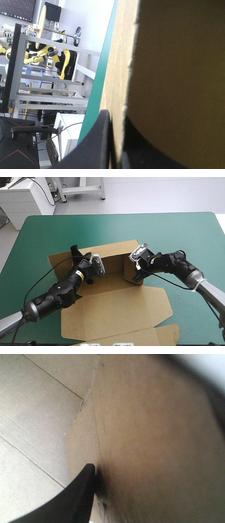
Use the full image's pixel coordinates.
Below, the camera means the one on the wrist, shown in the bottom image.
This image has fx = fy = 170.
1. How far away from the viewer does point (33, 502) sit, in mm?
approx. 199 millimetres
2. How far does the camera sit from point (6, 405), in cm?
approx. 22.0 centimetres
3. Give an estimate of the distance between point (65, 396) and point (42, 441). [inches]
approx. 2.5 inches
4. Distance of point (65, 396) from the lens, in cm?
approx. 22.5 centimetres
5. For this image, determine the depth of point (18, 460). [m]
approx. 0.207 metres
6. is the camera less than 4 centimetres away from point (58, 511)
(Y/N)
N
